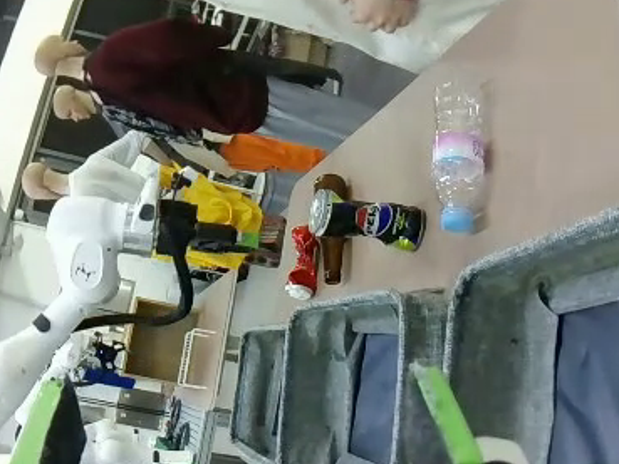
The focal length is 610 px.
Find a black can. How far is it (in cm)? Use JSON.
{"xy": [398, 225], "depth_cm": 69.0}
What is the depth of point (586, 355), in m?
0.387
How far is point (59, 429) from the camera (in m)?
0.124
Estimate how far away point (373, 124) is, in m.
0.919
